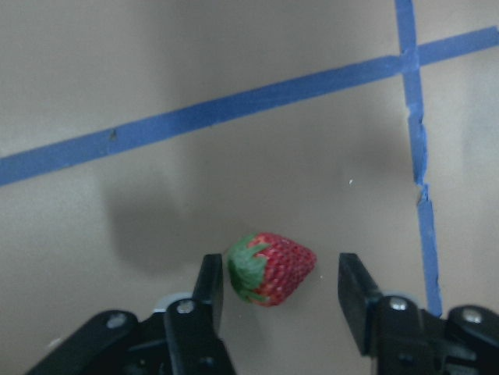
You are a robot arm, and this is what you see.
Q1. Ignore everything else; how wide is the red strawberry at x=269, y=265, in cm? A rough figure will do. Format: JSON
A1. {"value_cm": 3}

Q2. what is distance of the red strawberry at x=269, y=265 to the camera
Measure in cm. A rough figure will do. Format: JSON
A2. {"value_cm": 15}

